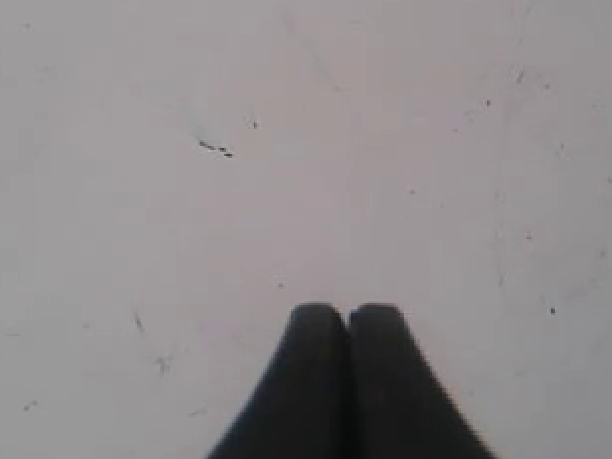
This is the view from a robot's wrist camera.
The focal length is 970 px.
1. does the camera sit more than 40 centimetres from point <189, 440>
No.
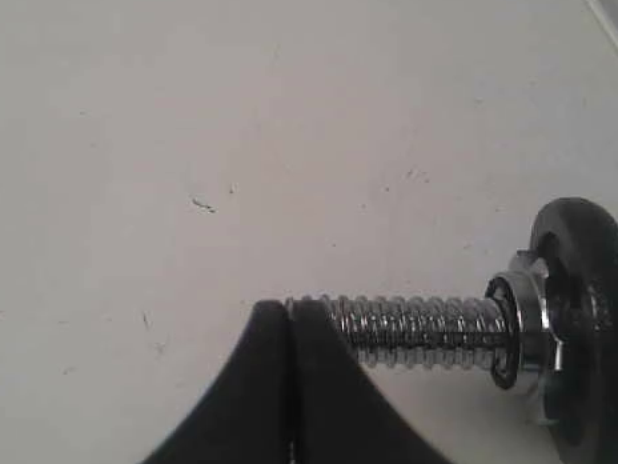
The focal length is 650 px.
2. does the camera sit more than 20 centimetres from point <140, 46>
Yes.
